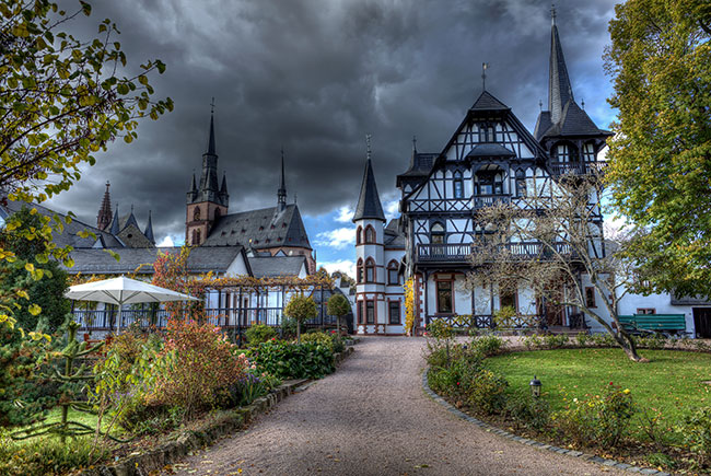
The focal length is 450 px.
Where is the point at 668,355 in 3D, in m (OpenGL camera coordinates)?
(10.30, -3.85, -14.68)

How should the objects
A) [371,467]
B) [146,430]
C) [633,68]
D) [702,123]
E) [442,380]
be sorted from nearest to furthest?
[371,467]
[146,430]
[442,380]
[702,123]
[633,68]

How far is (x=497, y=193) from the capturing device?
2581 centimetres

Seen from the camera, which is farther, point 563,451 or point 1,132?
point 563,451

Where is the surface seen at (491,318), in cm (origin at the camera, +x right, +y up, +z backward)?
(717, -426, -2350)

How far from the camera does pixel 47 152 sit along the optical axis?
3.16m

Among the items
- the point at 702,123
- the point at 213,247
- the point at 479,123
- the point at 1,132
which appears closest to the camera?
the point at 1,132

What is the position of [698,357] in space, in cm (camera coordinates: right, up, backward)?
(1085, -377, -1412)

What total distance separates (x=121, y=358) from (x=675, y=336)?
2567 centimetres

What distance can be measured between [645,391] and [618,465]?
15.1ft

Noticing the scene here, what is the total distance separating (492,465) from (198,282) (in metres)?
15.7

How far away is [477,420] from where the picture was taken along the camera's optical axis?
7.32 m

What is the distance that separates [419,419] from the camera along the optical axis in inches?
293

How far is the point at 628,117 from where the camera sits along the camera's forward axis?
12688 millimetres

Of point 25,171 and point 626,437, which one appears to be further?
point 626,437

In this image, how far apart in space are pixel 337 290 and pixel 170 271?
27.0 m

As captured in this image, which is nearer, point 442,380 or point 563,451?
point 563,451

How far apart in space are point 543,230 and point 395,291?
20627mm

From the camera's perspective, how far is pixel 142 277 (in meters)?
26.8

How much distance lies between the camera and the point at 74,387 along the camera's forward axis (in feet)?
24.9

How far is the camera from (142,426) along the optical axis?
625cm

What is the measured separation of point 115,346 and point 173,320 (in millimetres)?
8060

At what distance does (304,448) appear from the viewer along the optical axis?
5.82 m
